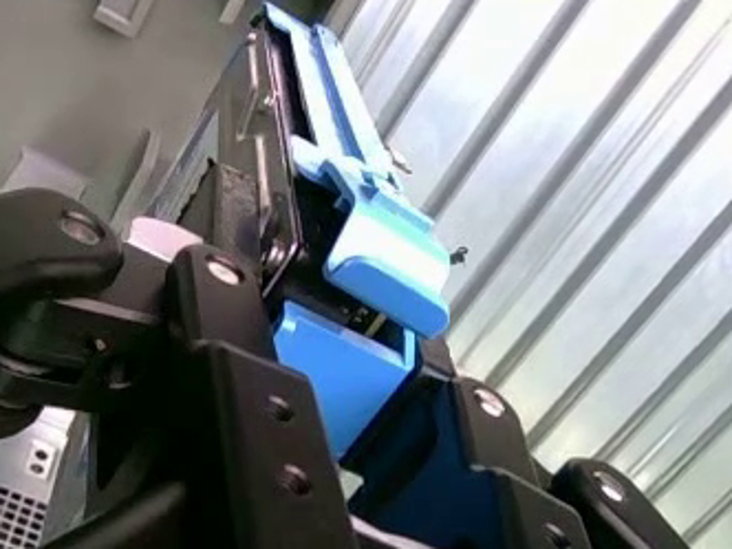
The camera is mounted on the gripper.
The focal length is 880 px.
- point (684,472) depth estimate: 49cm
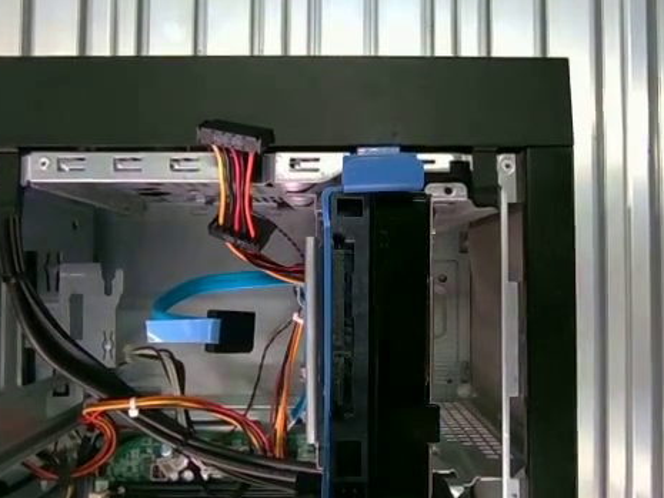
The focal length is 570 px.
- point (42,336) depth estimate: 26cm
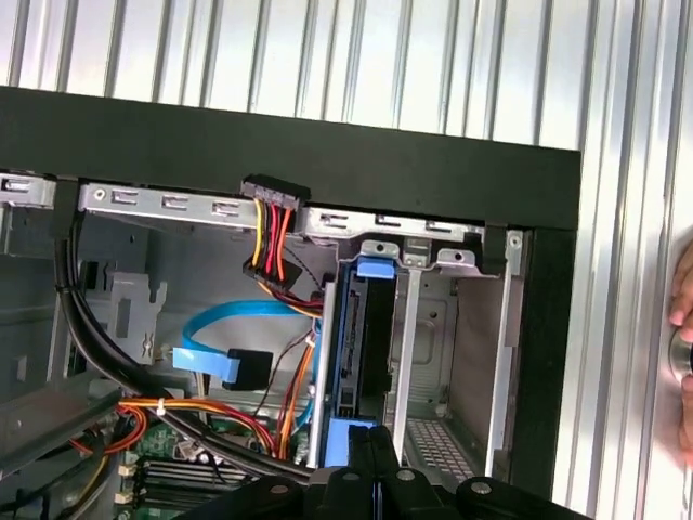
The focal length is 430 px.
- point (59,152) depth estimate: 18cm
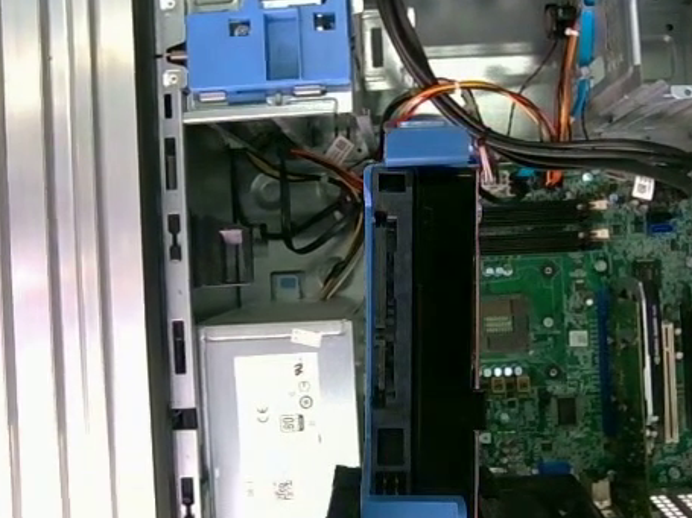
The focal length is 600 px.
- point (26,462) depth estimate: 50cm
